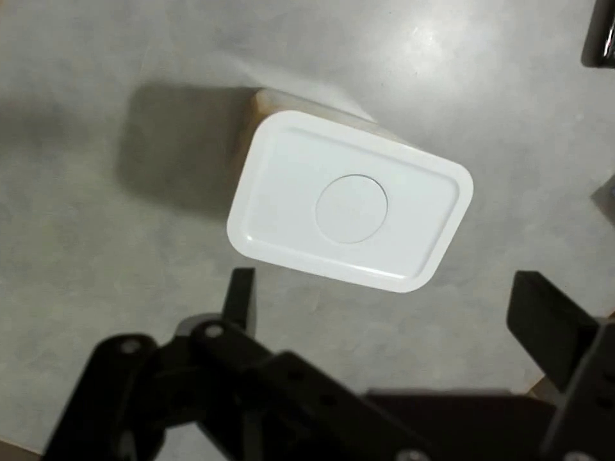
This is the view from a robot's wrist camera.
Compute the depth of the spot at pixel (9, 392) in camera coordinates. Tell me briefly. From the lens, the spot at pixel (9, 392) is about 52.6 cm away.
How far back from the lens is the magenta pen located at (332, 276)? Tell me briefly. This image doesn't seem to have a magenta pen in it.
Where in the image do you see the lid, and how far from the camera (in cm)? (352, 209), 31.9 cm
